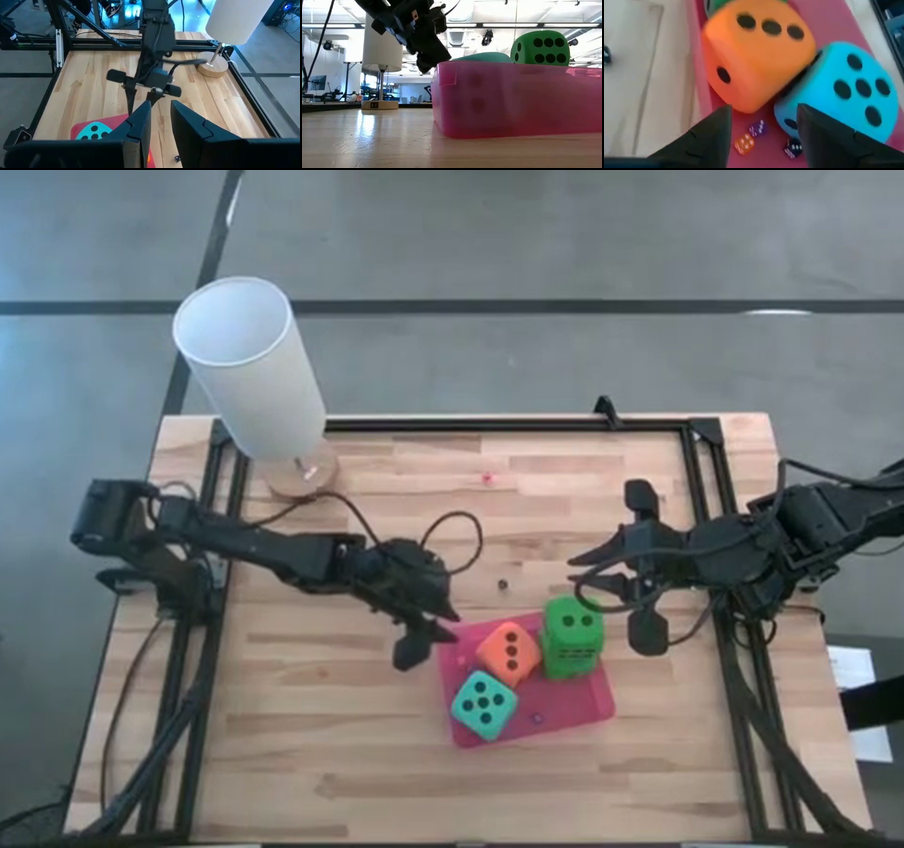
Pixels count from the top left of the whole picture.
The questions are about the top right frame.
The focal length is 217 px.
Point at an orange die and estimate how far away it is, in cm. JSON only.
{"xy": [757, 52], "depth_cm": 16.4}
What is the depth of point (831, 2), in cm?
30.4
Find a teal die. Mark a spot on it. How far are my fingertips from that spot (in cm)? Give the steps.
Where the fingertips would meet: pixel (766, 112), depth: about 11.0 cm
Teal die: pixel (844, 92), depth: about 16.9 cm
Ahead = object depth - fingertip depth = 16.9 - 11.0 = 5.9 cm
Right of the fingertips: about 6.7 cm
Down from the fingertips: about -0.4 cm
Total distance = sqrt(ahead^2 + right^2 + down^2) = sqrt(5.9^2 + 6.7^2 + (-0.4)^2) = 8.9 cm
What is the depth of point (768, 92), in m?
0.176
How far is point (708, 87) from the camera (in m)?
0.199
